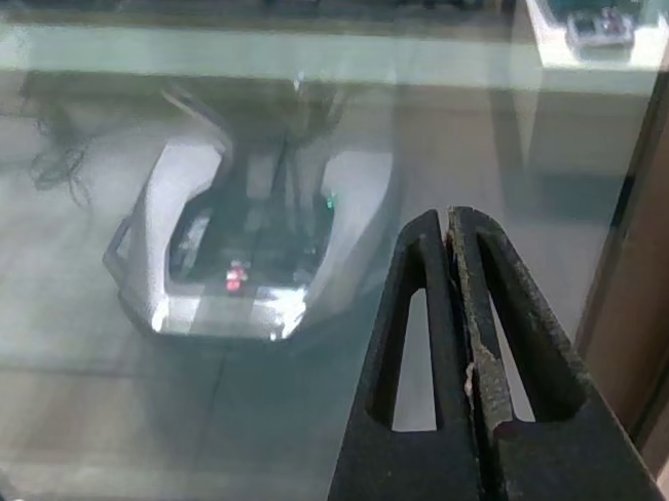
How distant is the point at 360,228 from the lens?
0.69 m

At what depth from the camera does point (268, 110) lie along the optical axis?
0.62m

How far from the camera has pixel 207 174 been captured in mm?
690

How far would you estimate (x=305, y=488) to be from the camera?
1.11 m

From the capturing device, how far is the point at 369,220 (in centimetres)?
68.7

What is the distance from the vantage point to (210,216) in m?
0.72

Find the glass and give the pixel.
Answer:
[43, 287]

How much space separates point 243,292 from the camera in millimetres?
806
